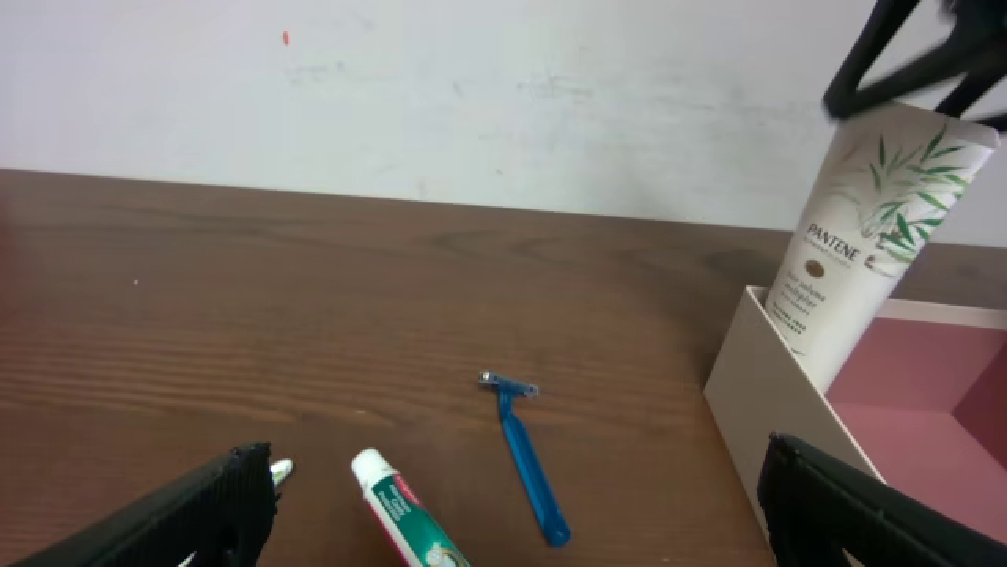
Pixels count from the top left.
The estimate for the length of the tube at pixel (907, 155) is 5.0 in.
In the comparison between the blue razor at pixel (509, 388) and the tube at pixel (907, 155), the closer to the camera is the tube.
The tube at pixel (907, 155) lies at a distance from the blue razor at pixel (509, 388) of about 10.0 in.
